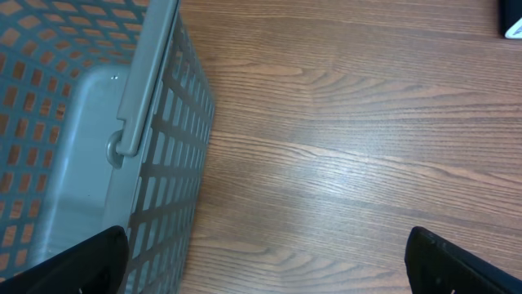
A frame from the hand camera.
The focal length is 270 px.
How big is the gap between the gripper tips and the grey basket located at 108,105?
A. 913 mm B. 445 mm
B.
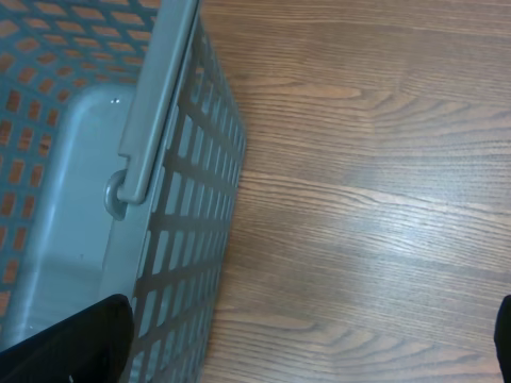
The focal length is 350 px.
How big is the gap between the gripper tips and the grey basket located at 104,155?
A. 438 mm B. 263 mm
A.
